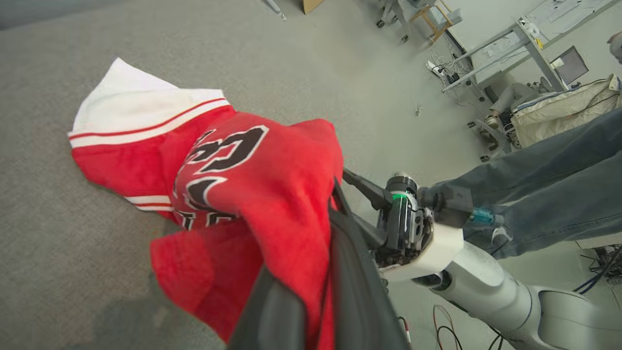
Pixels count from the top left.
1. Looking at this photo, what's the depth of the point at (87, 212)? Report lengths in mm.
Approx. 216 millimetres.
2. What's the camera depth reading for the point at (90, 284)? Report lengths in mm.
Approx. 193 millimetres.
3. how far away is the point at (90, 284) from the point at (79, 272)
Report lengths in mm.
Approx. 13 millimetres.
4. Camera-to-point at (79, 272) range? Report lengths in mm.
Approx. 192 millimetres.
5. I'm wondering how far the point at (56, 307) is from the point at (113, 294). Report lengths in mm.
Approx. 39 millimetres.
